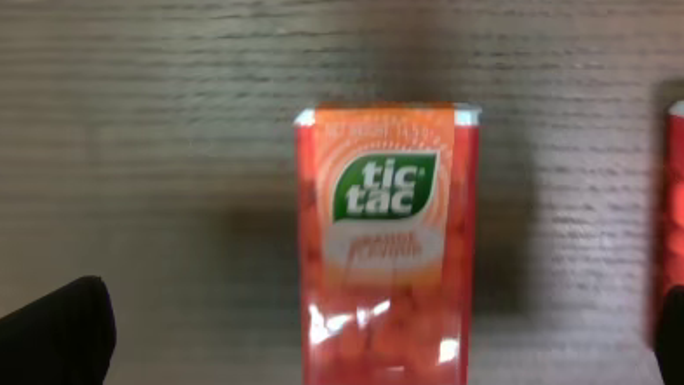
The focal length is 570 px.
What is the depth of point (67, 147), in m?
0.133
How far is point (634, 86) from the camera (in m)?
0.129
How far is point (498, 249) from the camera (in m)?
0.133
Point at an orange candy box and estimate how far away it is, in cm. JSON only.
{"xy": [387, 154], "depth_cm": 11.3}
